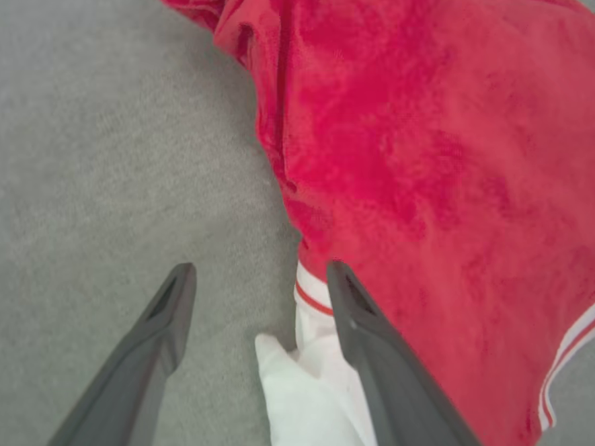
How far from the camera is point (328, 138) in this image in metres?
0.187

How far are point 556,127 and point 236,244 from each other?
200 mm

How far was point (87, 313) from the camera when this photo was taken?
0.175 m

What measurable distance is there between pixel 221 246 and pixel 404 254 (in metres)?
0.105

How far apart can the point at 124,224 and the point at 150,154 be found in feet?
0.153

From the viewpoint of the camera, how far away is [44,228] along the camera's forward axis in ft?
0.587

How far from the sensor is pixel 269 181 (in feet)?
0.683

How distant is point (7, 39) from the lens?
0.204 metres

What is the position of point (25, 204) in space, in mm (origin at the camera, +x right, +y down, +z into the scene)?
(-162, -11, 180)

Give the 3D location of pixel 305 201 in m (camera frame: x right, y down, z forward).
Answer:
(0.004, -0.012, 0.183)

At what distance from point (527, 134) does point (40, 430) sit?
31.7 cm

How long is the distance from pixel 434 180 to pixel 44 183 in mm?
230

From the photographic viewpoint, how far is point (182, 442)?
17.7 cm

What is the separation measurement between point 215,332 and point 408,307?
0.355ft

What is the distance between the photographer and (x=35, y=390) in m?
0.165

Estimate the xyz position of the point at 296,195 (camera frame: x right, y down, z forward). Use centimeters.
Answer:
(-0.1, -1.5, 18.3)

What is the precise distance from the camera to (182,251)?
0.190 metres

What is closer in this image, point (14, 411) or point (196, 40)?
point (14, 411)

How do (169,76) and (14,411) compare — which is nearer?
(14,411)

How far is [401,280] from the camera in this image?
0.188 m
